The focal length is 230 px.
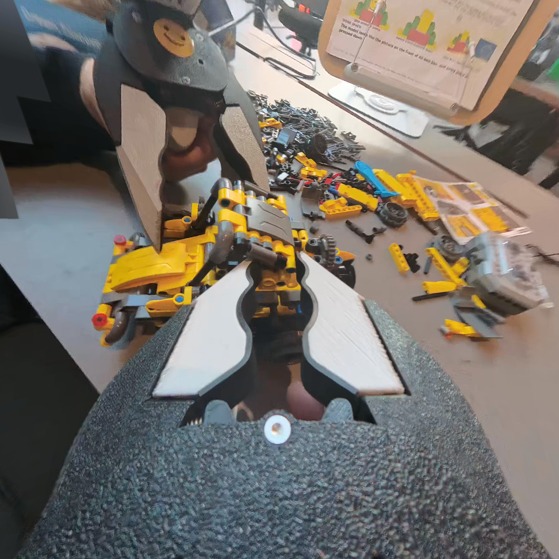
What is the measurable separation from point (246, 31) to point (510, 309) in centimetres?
87.3

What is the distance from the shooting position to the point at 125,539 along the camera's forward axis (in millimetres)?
38

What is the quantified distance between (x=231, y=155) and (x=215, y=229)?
2.74 inches

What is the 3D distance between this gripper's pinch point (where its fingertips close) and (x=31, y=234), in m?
0.212

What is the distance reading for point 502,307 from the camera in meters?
0.253

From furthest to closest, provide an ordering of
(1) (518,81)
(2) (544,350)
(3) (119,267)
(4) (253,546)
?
(1) (518,81) → (2) (544,350) → (3) (119,267) → (4) (253,546)

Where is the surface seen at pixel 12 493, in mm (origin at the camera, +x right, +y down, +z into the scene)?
(-211, 169, 185)

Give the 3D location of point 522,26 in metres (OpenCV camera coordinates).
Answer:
(0.389, -0.406, 0.376)

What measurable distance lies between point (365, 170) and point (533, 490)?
0.376 meters

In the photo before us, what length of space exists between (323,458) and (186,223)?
0.157 m

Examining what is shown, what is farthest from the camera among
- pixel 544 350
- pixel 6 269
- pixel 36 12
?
pixel 36 12

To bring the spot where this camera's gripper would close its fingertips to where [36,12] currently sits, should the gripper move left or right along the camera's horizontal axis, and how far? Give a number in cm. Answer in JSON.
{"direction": "left", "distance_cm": 28.3}

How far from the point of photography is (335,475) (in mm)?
45

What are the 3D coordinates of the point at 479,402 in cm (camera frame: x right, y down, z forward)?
(17.1, 10.5, 20.1)

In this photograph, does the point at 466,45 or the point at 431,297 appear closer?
the point at 431,297

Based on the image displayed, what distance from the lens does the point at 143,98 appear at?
15.0 centimetres

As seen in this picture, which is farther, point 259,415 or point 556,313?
point 556,313

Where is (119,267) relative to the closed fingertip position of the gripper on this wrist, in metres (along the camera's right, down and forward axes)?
(-0.105, 0.006, 0.001)

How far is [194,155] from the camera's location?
209 millimetres

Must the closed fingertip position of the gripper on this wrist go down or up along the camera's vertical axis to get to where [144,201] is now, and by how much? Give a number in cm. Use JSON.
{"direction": "up", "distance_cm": 3.4}

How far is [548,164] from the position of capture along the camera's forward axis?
8.146ft

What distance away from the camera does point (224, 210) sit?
120 mm

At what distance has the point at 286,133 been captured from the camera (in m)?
0.353

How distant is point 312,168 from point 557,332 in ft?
1.166

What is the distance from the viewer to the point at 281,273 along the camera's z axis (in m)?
0.139

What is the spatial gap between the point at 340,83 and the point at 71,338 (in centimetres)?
71.2
